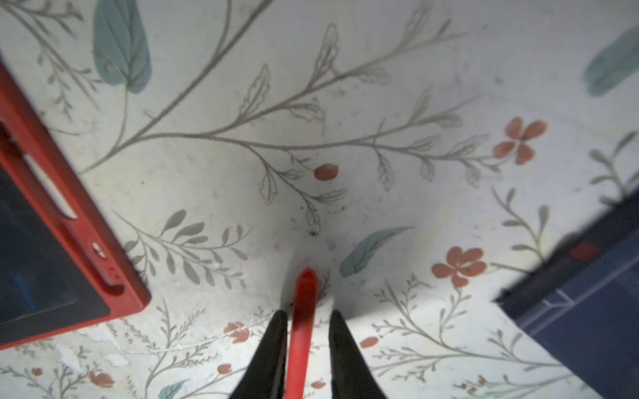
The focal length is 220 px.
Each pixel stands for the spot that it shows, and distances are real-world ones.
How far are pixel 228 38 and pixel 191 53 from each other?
0.012 metres

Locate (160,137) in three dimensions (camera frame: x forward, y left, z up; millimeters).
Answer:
(74, 49, 18)

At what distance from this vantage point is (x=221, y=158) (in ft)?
0.250

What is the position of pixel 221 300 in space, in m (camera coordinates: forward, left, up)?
(0.097, 0.038, -0.042)

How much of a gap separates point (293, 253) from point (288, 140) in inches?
1.60

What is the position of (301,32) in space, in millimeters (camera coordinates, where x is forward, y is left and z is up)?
(64, 2, 43)

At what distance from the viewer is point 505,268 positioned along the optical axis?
0.289ft

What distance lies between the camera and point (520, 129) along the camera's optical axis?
0.233ft

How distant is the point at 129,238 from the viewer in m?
0.088

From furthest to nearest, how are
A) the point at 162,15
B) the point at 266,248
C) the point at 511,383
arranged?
the point at 511,383, the point at 266,248, the point at 162,15

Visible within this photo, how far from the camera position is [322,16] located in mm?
62

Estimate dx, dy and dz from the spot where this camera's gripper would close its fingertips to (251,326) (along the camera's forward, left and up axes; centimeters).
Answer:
(0.6, 2.7, -0.4)

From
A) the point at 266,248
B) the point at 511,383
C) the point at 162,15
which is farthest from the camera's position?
the point at 511,383

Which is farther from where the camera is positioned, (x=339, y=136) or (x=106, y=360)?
(x=106, y=360)

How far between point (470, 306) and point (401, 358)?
0.127 feet

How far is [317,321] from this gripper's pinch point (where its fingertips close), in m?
0.005

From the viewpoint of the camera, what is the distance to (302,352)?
0.319ft

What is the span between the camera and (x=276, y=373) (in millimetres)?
72

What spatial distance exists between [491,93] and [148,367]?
0.180 metres

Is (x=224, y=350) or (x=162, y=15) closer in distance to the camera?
(x=162, y=15)

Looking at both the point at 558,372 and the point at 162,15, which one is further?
the point at 558,372

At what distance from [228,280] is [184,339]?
0.041 metres

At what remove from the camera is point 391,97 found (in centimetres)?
6.9

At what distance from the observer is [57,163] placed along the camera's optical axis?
0.249 ft

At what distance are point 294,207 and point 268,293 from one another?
39 mm

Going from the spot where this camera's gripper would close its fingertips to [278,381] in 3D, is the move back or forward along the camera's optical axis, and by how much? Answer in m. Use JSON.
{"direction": "back", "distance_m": 0.018}

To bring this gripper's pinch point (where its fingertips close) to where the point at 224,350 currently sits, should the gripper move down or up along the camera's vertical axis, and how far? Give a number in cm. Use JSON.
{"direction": "down", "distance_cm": 1.8}
